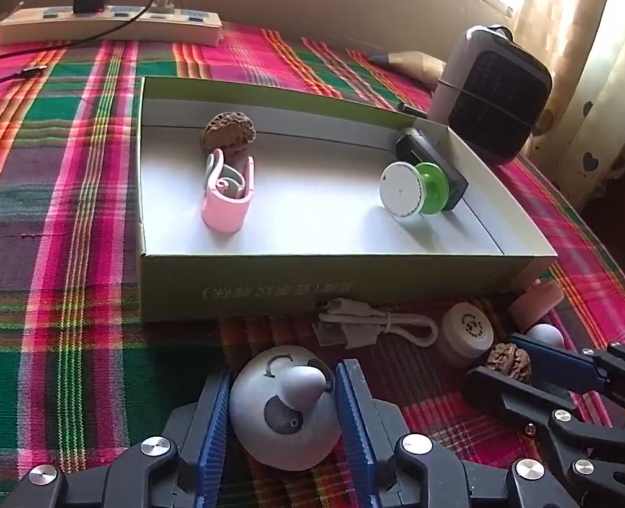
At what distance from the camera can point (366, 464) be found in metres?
0.071

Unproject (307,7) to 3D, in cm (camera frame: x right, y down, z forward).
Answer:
(-0.1, -40.5, 53.5)

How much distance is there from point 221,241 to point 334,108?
141 millimetres

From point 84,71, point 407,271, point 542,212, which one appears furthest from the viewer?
point 542,212

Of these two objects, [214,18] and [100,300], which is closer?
[100,300]

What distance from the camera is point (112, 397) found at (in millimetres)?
106

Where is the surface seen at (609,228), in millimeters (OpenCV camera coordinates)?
(854, -86, 852)

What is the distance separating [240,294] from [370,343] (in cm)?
5.9

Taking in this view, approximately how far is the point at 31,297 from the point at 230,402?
0.089 m

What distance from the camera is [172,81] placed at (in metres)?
0.198

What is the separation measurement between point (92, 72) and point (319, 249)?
24.7cm

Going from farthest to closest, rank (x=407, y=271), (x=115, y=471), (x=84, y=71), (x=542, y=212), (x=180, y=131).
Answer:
(x=542, y=212) > (x=84, y=71) > (x=180, y=131) > (x=407, y=271) > (x=115, y=471)

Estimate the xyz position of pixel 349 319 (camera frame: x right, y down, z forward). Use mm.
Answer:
(15, 26, 149)

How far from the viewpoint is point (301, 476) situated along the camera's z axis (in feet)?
0.365

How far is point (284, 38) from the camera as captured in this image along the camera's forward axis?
483 mm

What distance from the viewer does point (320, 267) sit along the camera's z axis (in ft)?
0.440

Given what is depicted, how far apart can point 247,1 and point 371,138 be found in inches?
15.88

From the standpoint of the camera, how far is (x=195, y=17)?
355 mm

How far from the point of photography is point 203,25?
0.345 metres

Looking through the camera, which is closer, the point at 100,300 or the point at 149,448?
the point at 149,448

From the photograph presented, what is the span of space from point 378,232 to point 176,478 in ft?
0.568

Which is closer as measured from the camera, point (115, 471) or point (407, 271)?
point (115, 471)

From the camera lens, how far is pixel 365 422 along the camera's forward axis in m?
0.084
